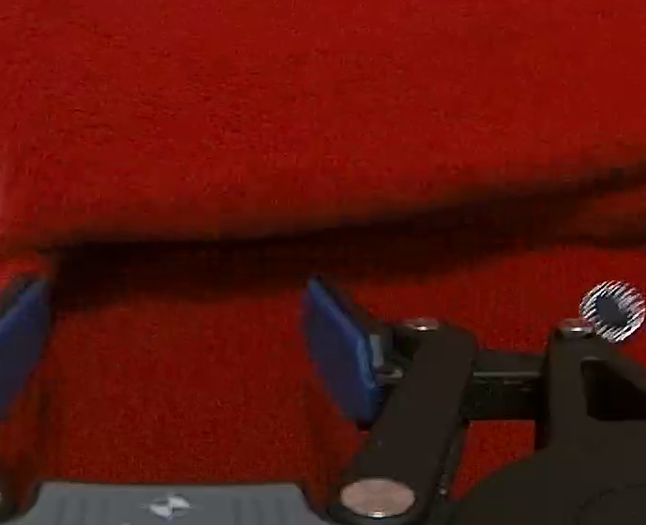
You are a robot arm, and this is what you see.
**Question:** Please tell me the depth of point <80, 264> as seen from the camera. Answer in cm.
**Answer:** Point <80, 264> sits about 19.2 cm away.

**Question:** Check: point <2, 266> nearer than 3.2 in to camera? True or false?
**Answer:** false

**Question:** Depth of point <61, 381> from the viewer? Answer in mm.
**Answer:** Somewhere near 172 mm.

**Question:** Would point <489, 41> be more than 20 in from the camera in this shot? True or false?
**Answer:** false

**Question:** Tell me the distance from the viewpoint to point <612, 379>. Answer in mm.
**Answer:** It's about 95 mm away.

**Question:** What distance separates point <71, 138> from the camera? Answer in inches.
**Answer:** 7.6 in or so.

